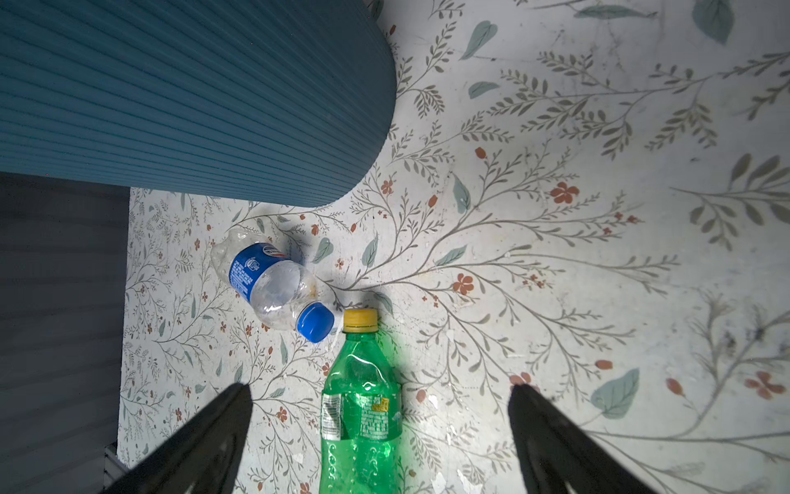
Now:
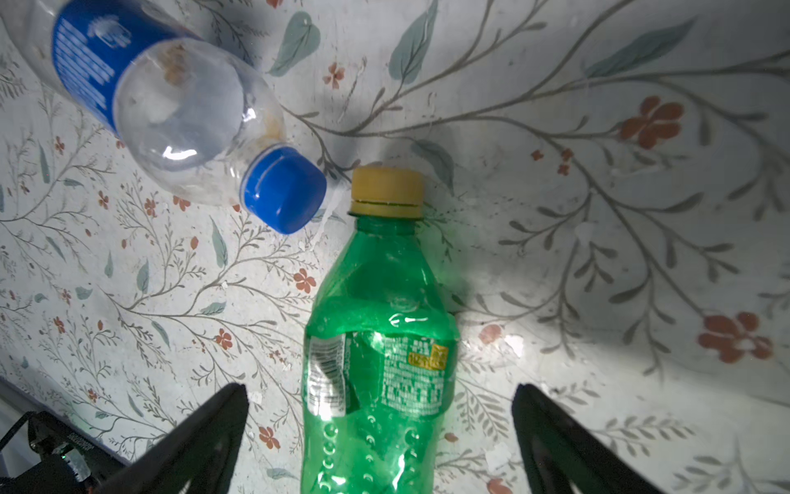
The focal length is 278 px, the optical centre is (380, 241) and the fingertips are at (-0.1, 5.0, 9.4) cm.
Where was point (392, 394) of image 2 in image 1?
[364, 429]
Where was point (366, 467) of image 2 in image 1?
[352, 475]
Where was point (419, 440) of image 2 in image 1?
[379, 454]
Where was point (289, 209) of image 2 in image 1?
[315, 331]
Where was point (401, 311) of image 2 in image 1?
[368, 381]
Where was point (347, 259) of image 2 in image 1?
[342, 355]
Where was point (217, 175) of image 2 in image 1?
[286, 317]
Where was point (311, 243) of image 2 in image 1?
[331, 347]
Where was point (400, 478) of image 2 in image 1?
[369, 480]
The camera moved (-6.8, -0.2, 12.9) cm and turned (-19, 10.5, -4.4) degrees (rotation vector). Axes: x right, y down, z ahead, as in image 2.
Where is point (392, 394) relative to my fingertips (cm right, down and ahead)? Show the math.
In image 1: (364, 429)
Lens distortion: small
With the camera's turn undone = (364, 429) rotated by (19, -10.5, 4.4) degrees = (308, 316)
Disparity in x = 308 − 392 = -84 px
Pixels from centre = 308 − 380 = -72 px
Depth = (focal length × move right − pixels from centre × move ahead) ÷ disparity = (278 × (-6.8) − (-72) × 12.9) ÷ (-84) = (-1890.4 − (-928.8)) ÷ (-84) = -961.6 ÷ (-84) = 11.4 cm
Right of the camera ≈ 0.5 cm
Down from the camera ≈ 5.9 cm
From the fingertips = (right, down, depth) − fingertips = (0.5, 5.9, 11.4) − (-0.1, 5.0, 9.4) = (0.6, 0.9, 2.0) cm
Between the fingers? maybe
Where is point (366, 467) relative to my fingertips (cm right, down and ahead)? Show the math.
In image 1: (352, 475)
Lens distortion: small
With the camera's turn undone = (352, 475) rotated by (19, -10.5, 4.4) degrees = (297, 349)
Disparity in y = 349 − 467 = -118 px
Pixels from centre = 349 − 241 = 108 px
Depth = (focal length × move down − pixels from centre × move ahead) ÷ disparity = (278 × (-0.2) − 108 × 12.9) ÷ (-118) = (-55.6 − 1393.2) ÷ (-118) = -1448.8 ÷ (-118) = 12.3 cm
Right of the camera ≈ -0.6 cm
Down from the camera ≈ 9.4 cm
From the fingertips = (right, down, depth) − fingertips = (-0.6, 9.4, 12.3) − (-0.1, 5.0, 9.4) = (-0.5, 4.4, 2.9) cm
Between the fingers? no
